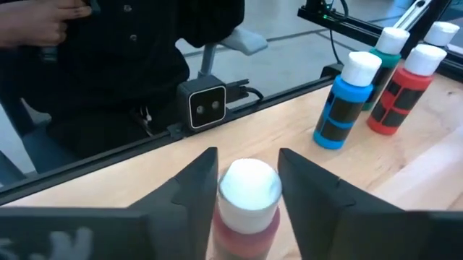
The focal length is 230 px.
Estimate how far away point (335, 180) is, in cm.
7.4
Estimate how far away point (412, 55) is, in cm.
23.0
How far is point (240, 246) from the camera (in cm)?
10.5
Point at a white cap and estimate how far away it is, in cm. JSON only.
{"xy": [249, 184], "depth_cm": 9.7}
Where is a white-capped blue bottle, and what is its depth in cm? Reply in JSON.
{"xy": [352, 87], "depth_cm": 21.0}
